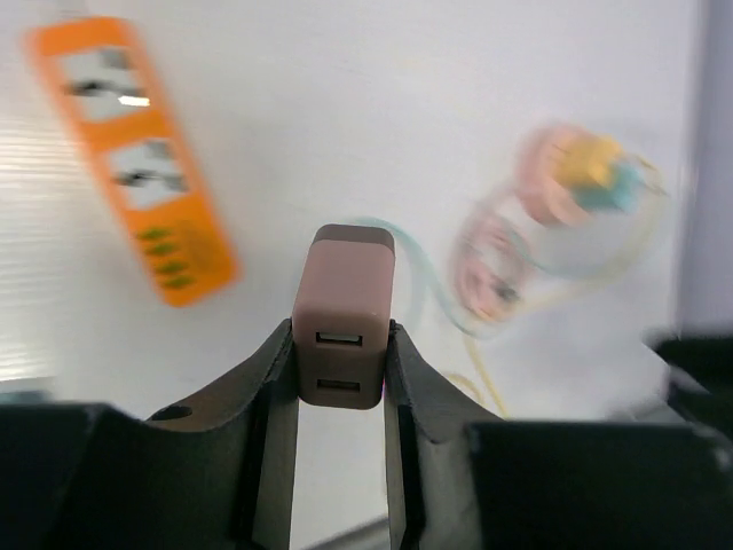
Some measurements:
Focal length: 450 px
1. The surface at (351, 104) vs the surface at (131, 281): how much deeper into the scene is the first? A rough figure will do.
That's about 7 centimeters.
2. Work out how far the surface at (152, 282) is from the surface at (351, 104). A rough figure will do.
I'd say 20 centimeters.
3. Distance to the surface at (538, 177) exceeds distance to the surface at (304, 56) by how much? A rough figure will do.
Estimated 11 centimeters.
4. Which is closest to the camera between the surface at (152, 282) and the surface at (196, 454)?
It looks like the surface at (196, 454) is nearer.
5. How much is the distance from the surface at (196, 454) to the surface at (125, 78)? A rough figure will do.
Straight line: 25 centimeters.
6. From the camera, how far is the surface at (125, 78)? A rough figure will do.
Close to 24 centimeters.
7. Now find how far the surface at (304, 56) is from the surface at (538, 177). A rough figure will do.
That's roughly 25 centimeters.
